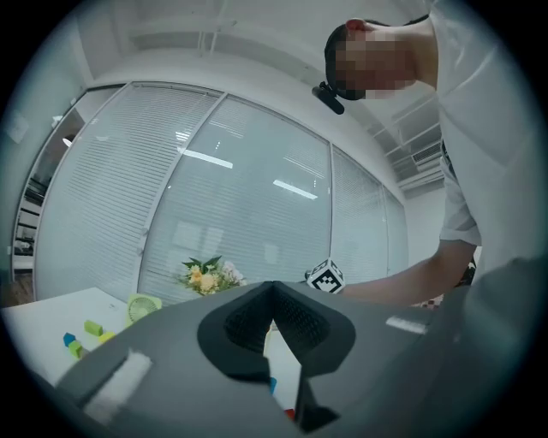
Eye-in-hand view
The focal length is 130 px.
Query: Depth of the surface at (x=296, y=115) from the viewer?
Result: 43.0 inches
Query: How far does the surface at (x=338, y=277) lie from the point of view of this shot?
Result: 10.5 inches
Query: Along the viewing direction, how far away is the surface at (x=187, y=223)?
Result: 22.3 inches
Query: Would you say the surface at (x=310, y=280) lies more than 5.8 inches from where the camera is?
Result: yes
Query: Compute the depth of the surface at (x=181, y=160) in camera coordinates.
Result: 23.9 inches
